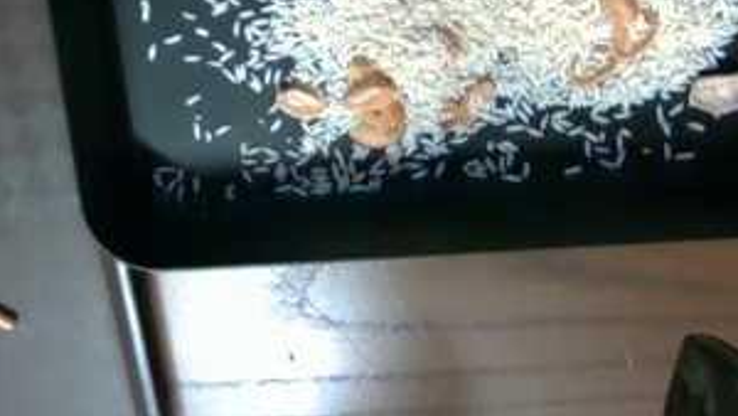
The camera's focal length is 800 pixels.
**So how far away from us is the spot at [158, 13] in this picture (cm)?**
about 28.3 centimeters

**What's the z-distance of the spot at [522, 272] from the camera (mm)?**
about 328 millimeters

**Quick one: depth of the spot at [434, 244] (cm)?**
about 29.7 centimeters

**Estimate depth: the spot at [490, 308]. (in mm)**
about 333 millimeters

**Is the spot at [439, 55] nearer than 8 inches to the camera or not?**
no

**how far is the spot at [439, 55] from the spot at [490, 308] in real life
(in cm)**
about 10.6 centimeters

